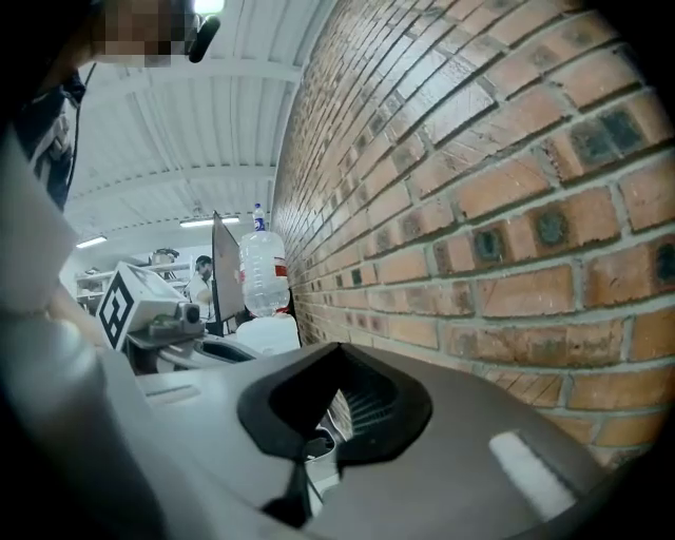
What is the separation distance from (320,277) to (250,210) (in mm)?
3429

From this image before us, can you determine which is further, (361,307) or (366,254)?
(361,307)

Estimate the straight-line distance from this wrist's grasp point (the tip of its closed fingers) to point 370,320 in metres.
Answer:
0.292

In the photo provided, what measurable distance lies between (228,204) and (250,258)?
2963mm

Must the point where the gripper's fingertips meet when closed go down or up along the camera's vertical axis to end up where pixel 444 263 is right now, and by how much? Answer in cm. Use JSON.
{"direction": "up", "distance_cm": 5.9}

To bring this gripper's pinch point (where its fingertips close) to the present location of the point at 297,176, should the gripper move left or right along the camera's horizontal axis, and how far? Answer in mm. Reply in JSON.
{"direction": "left", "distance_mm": 245}

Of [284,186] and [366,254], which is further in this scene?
[284,186]

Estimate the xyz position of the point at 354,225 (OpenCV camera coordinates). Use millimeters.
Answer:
(36, -105, 392)

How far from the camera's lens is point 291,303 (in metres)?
1.383

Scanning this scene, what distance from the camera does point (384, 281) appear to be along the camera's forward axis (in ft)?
1.052

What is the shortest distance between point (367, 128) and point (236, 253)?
201.0 cm

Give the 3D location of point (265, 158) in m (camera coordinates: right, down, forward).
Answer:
(-1.091, -1.568, 1.920)

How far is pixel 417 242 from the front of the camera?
9.47 inches

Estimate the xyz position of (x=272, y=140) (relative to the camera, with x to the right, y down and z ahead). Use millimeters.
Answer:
(-875, -1624, 1642)

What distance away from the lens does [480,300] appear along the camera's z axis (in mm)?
159

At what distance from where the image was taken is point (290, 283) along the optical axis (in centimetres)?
143.4

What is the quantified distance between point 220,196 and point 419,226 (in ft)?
11.286

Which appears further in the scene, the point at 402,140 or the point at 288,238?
the point at 288,238

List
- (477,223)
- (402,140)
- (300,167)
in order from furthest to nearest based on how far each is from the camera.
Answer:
(300,167), (402,140), (477,223)

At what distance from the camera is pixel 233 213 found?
3.101 meters

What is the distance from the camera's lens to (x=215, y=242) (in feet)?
3.437

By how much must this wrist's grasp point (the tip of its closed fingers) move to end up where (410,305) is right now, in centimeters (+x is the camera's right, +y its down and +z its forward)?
(13.0, 1.4, 15.7)

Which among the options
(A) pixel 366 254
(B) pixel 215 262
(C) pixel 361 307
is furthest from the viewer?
(B) pixel 215 262

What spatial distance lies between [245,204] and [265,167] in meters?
1.182

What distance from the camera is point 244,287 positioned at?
2.376ft

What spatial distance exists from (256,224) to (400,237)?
32.31 inches

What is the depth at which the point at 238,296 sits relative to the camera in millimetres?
1570
